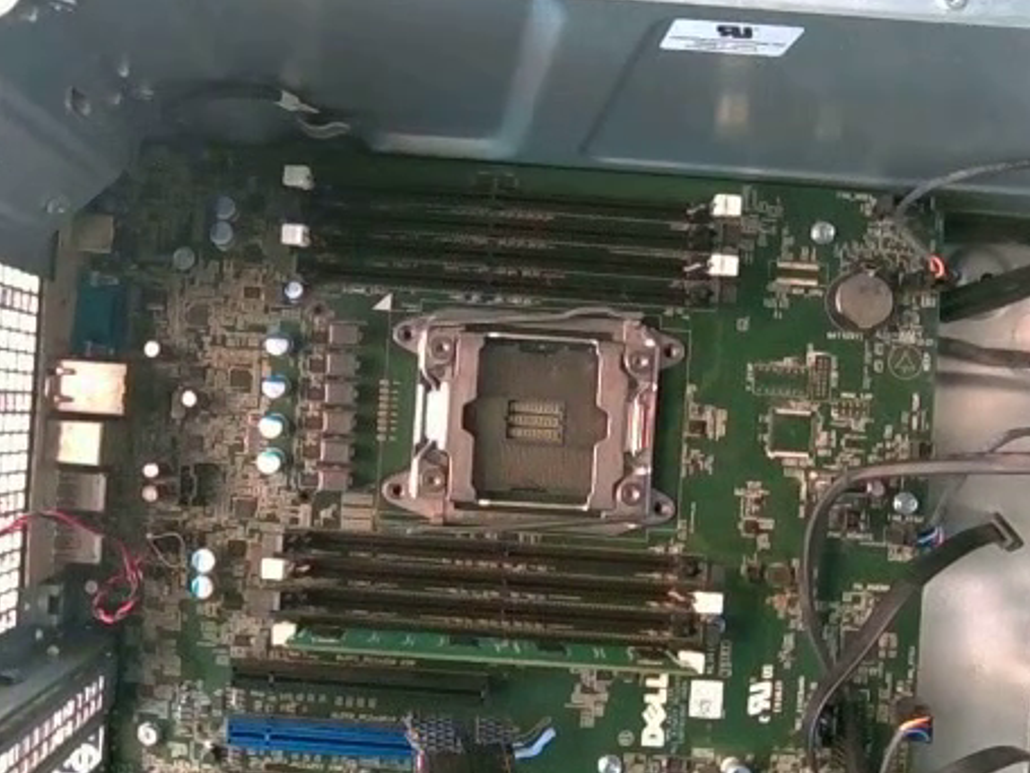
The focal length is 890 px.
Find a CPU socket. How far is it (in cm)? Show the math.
Pixel: (531, 403)
Opposite edges: (417, 415), (654, 418)
Size in pixels = √((654 - 417)² + (418 - 415)²) = 237 px
Physical size ≈ 8.3 cm
Depth = focal length × physical size / size in pixels = 890 × 8.3 / 237 = 31.2 cm
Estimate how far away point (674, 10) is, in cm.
19.7
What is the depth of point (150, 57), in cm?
24.4
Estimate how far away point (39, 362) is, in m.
0.284
